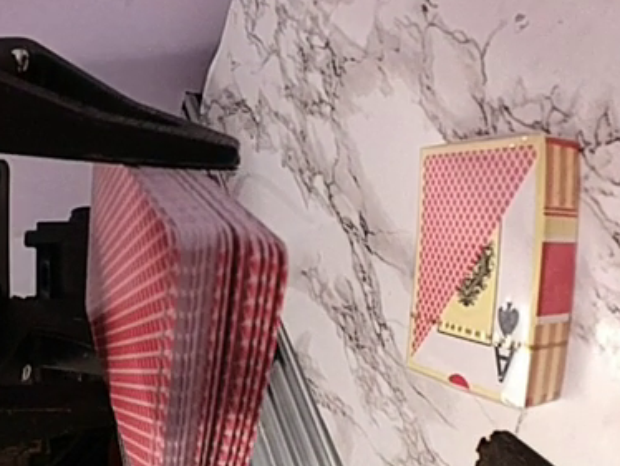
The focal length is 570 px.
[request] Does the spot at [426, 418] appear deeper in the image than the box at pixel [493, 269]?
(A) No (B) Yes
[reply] (B)
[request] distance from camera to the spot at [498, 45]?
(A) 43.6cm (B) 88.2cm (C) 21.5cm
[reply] (C)
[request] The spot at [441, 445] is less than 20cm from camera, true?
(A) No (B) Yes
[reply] (A)
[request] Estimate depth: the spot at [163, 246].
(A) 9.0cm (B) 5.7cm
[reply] (A)
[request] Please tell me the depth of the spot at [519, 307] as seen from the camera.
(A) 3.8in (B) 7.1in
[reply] (B)
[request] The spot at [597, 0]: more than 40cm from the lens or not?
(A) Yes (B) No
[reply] (B)
